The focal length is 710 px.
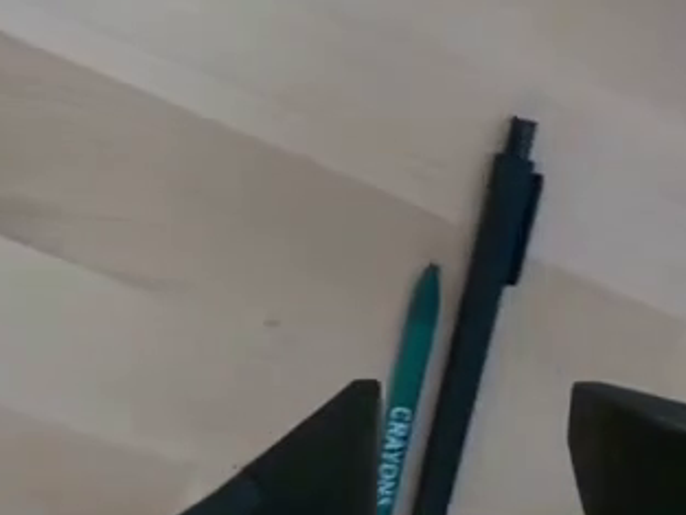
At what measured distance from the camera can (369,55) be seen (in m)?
0.169

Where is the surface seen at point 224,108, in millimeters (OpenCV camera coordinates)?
(-28, -35, 175)

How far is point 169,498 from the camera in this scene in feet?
0.661

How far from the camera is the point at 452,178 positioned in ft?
0.573

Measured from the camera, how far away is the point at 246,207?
0.591ft

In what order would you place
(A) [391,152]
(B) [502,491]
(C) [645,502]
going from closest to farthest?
(C) [645,502]
(A) [391,152]
(B) [502,491]

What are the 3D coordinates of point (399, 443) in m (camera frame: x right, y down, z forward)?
(0.016, 0.051, 0.192)

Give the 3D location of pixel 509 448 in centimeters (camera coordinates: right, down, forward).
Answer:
(4.6, 5.3, 19.1)

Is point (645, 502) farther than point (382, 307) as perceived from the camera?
No

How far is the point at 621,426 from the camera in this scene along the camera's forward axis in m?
0.086

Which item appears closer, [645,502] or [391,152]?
[645,502]

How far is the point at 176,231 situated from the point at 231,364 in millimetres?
38

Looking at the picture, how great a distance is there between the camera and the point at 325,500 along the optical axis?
0.069m

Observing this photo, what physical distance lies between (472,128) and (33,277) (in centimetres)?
11.7

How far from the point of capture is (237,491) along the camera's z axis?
0.231 ft

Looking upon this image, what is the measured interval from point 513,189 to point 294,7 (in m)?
0.067

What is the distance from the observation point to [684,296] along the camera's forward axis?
178mm

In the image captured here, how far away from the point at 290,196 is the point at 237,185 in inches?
0.51

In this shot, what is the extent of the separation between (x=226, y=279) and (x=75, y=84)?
0.058m

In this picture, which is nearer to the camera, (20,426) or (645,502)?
(645,502)

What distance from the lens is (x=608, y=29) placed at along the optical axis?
0.538 ft

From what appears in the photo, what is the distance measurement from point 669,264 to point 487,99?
2.50 inches

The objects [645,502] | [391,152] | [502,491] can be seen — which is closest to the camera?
[645,502]
